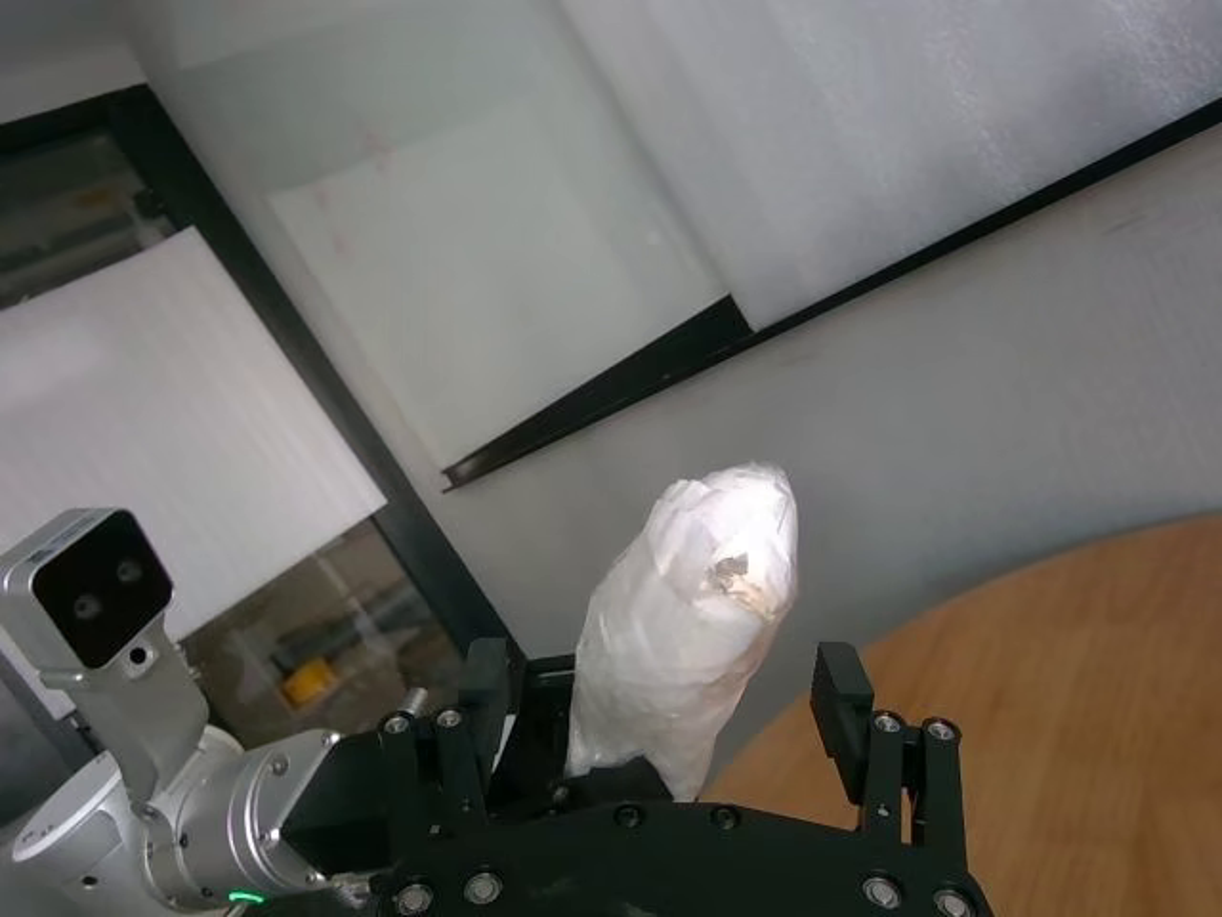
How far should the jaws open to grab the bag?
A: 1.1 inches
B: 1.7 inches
B
